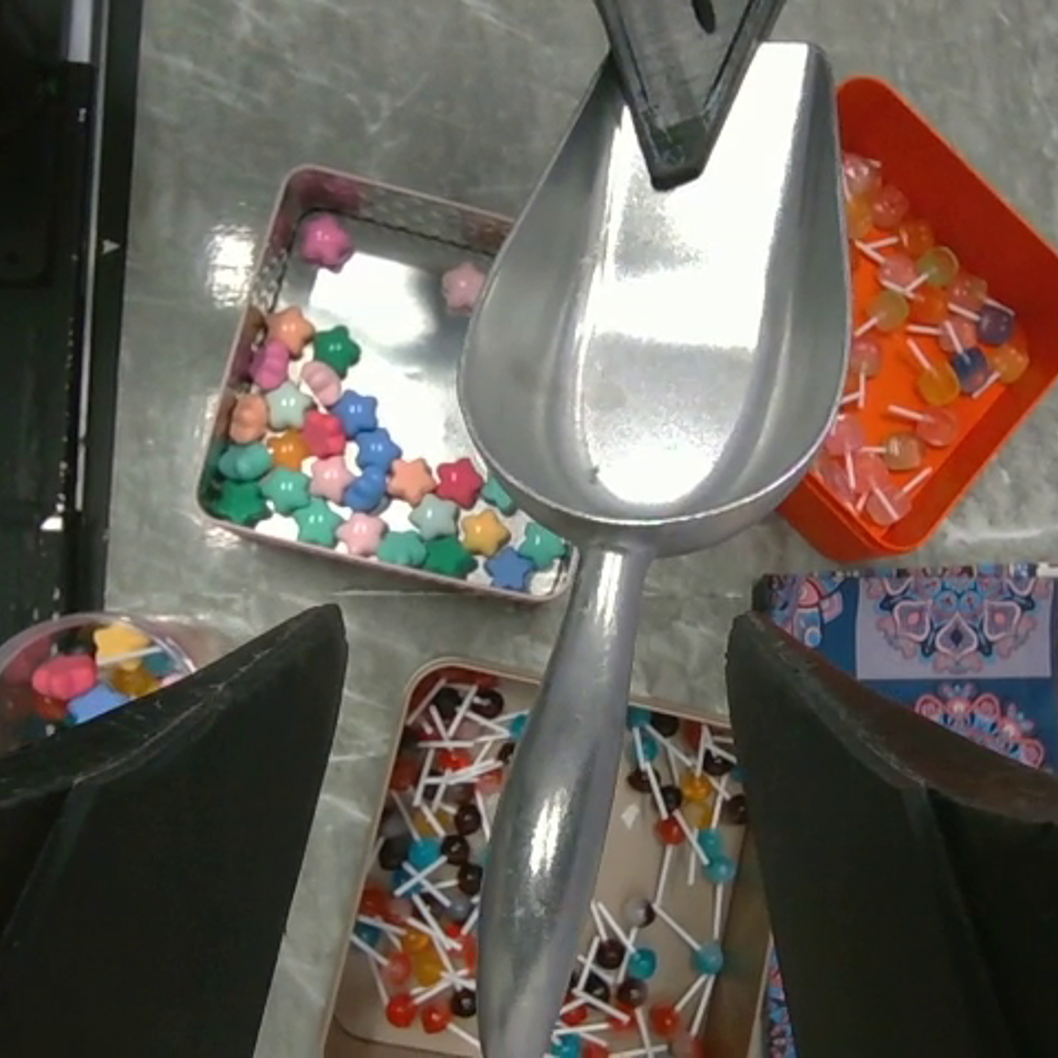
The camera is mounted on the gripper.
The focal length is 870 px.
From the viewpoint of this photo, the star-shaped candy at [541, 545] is 42.6 centimeters away.
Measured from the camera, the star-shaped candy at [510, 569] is 41.9 centimeters away.
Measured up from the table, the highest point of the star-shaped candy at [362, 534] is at 1.7 centimeters.
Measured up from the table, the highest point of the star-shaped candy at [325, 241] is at 1.5 centimeters.
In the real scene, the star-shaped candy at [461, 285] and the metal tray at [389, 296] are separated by 3.7 centimeters, point to point.
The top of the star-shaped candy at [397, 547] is 2.2 centimeters above the table.
